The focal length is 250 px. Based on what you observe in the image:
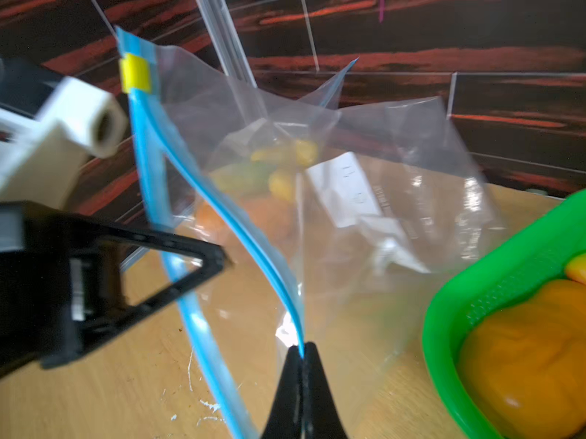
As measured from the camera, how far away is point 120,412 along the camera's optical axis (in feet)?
0.99

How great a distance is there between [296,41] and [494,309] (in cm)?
47.2

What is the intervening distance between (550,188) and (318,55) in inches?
15.68

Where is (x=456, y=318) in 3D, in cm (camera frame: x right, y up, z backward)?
(12.9, -7.3, -19.3)

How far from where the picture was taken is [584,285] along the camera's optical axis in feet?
0.71

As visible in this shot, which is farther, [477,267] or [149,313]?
[477,267]

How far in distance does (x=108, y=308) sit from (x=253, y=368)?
0.700ft

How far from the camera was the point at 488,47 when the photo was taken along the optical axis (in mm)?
279

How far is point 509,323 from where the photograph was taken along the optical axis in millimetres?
197

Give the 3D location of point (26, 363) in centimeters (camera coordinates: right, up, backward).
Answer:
(-10.3, -5.1, -9.6)

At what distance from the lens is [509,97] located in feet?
0.98

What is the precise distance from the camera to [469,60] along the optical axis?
29.9 centimetres

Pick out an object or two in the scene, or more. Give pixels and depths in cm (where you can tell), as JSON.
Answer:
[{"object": "orange mango", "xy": [543, 352], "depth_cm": 17.6}, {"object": "white slip", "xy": [349, 191]}, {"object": "blue zipper strip", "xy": [244, 235]}]

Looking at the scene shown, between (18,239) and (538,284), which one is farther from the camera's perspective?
(538,284)

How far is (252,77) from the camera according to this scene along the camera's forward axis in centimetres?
59.0

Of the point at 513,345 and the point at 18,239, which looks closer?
the point at 18,239

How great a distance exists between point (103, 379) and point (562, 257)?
543 mm

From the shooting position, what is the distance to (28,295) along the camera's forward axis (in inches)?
3.71
